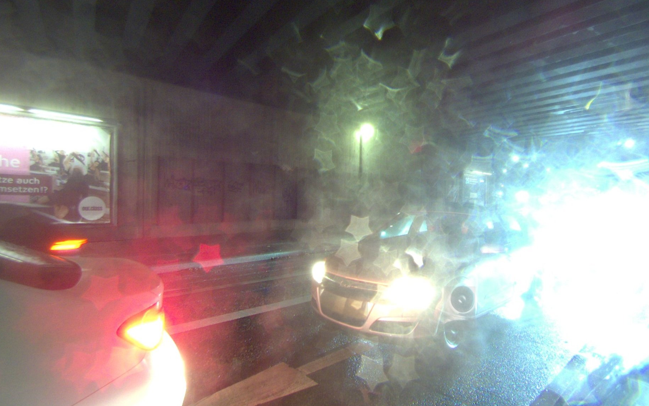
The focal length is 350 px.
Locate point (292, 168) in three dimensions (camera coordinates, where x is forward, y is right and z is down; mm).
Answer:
(13910, -1277, -1308)

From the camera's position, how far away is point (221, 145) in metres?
11.8

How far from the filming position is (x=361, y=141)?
16690 millimetres

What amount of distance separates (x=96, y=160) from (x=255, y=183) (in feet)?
16.4

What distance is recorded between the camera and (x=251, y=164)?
12579 millimetres

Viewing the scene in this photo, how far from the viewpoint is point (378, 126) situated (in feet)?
63.2

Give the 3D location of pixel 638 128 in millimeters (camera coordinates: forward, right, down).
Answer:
(18528, 16368, -3748)

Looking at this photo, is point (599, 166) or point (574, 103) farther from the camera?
point (599, 166)

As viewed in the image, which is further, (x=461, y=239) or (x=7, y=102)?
(x=7, y=102)

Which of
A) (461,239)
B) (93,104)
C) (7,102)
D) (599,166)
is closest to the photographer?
(461,239)

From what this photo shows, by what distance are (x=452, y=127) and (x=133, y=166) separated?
15742mm

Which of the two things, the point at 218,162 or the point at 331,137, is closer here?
the point at 218,162

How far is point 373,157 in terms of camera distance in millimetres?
17336

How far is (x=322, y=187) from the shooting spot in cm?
1504

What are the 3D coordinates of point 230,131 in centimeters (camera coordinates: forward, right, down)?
(1199, -324, -238)

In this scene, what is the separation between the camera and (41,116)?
8.43 metres

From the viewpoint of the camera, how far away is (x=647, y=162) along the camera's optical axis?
60.4m

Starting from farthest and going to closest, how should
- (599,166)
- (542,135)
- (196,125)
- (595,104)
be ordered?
1. (599,166)
2. (542,135)
3. (595,104)
4. (196,125)

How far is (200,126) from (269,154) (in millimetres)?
2811

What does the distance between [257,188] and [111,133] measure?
4.91 m

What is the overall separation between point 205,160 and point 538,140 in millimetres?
21055

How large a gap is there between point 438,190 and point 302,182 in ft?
35.3

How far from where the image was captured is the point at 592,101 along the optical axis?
45.5ft
